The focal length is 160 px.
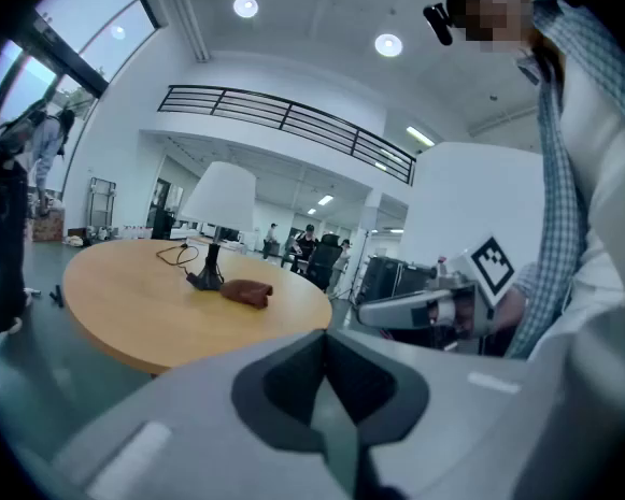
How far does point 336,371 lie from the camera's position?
0.086 m

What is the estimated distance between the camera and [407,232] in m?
2.772

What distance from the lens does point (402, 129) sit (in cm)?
318.7

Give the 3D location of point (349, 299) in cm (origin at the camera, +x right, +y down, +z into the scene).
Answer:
(64.3, 87.5, 273.9)

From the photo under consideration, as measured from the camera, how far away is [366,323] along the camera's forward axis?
0.157 m

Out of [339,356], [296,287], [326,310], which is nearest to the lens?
[339,356]

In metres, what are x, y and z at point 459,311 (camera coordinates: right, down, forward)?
(0.143, 0.060, 0.118)

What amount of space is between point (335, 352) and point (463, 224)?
2.632 m

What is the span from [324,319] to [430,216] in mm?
2783

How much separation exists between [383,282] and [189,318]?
2416 mm

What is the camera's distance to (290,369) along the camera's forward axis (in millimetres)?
70

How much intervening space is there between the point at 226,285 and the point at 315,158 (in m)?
2.834

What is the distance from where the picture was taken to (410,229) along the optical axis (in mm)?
2708

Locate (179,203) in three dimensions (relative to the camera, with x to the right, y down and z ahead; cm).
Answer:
(-404.1, -140.1, 402.9)

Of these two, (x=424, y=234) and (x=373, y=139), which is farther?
(x=373, y=139)

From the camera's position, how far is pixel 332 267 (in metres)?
2.102

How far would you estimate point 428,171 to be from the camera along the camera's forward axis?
2493 mm

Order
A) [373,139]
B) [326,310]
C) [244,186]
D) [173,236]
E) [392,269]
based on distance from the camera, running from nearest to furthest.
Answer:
[244,186]
[326,310]
[392,269]
[373,139]
[173,236]

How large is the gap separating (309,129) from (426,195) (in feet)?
8.184

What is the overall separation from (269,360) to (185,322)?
290mm

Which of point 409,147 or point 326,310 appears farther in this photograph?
point 409,147

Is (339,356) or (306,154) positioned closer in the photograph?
(339,356)

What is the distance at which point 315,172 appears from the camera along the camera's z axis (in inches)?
127.46
